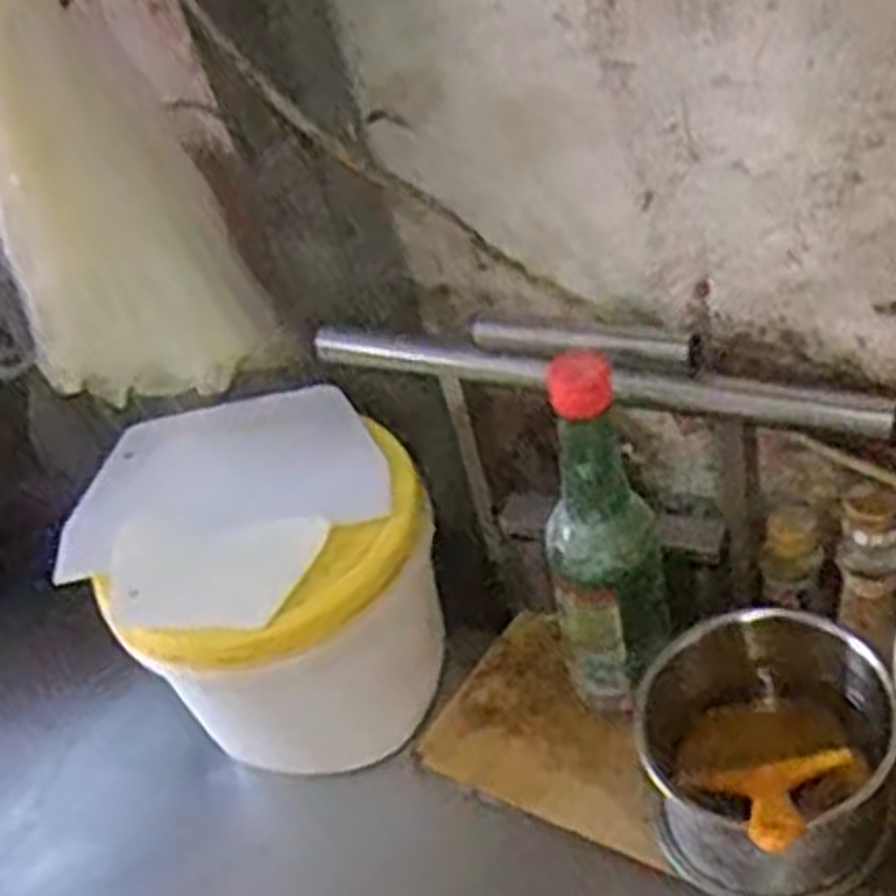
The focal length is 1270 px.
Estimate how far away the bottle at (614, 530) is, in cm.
69.5
